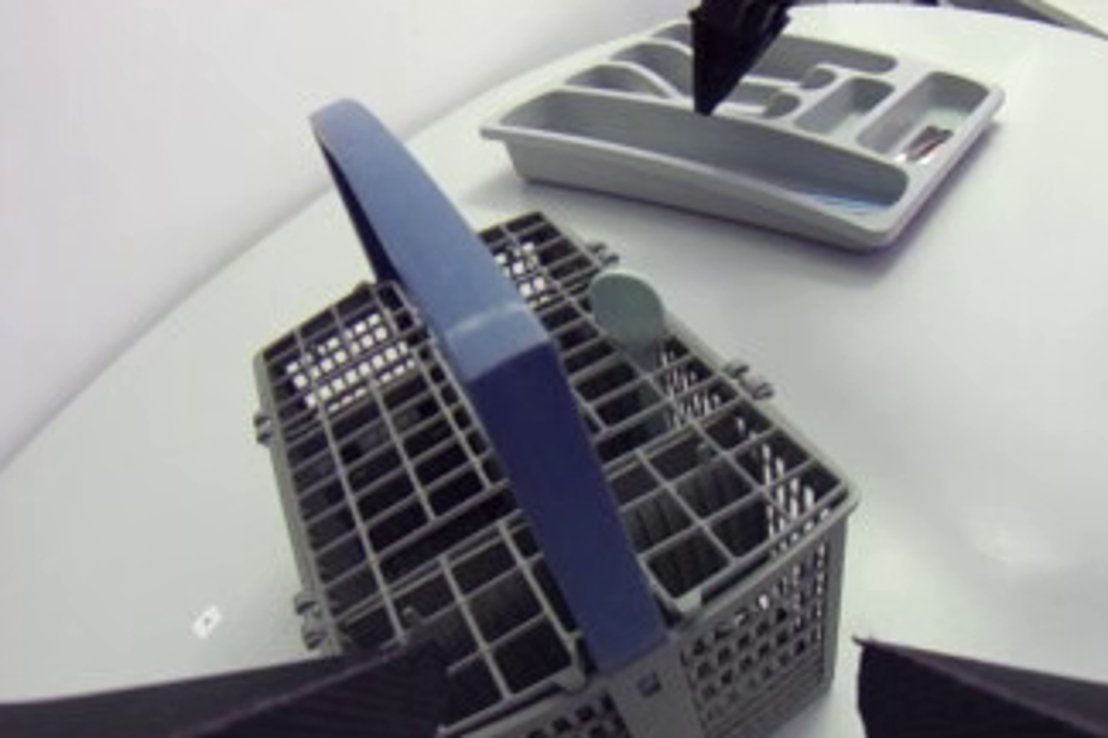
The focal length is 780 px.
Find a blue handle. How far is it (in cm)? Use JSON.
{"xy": [425, 247], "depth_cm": 14.4}
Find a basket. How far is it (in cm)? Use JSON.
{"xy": [569, 517], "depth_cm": 15.1}
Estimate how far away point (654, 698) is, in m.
0.204
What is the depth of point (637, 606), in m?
0.175
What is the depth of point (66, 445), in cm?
51.3
